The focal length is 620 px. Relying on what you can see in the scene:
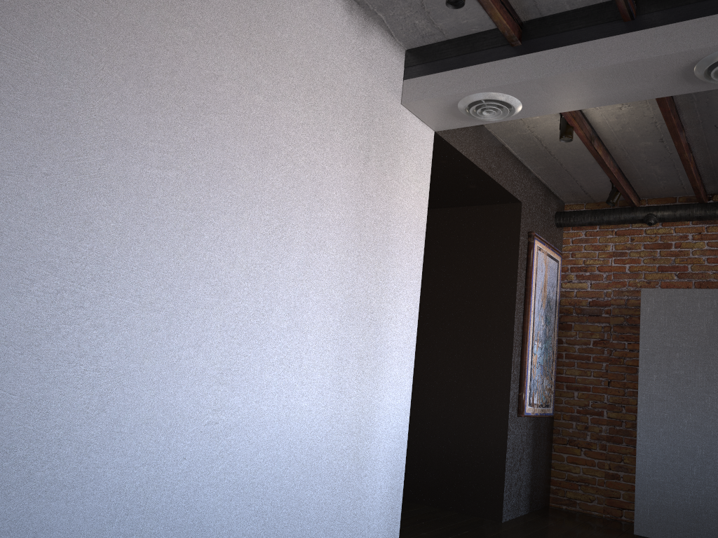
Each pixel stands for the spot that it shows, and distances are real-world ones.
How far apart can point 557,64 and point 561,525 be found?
3389 mm

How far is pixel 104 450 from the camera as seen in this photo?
1.89 metres

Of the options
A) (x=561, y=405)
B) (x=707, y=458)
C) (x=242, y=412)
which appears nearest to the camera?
(x=242, y=412)

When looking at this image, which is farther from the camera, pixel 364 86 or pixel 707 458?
pixel 707 458

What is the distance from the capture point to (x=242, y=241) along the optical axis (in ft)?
7.79

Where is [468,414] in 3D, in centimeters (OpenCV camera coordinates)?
(85, 110, 482)

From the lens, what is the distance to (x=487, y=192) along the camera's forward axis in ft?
15.6

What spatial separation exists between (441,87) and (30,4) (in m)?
2.03

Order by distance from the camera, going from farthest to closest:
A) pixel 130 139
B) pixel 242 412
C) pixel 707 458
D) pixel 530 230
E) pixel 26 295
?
pixel 530 230
pixel 707 458
pixel 242 412
pixel 130 139
pixel 26 295

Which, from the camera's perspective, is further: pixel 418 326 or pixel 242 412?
pixel 418 326

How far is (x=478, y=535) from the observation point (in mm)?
4057

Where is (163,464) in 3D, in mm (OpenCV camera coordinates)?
(-652, 638, 2068)

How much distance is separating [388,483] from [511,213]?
2.55m

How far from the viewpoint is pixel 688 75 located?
2.77 meters

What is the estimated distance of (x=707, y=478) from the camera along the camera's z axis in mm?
4212

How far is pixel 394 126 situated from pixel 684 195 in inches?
128

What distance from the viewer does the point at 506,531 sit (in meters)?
4.26

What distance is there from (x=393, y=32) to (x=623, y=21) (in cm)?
112

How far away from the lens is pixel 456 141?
393 cm

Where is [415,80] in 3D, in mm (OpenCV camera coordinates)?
(303, -1031, 3335)

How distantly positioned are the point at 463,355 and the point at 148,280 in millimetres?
3338

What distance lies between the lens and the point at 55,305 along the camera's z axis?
5.79 feet

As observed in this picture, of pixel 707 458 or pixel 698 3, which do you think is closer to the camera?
pixel 698 3
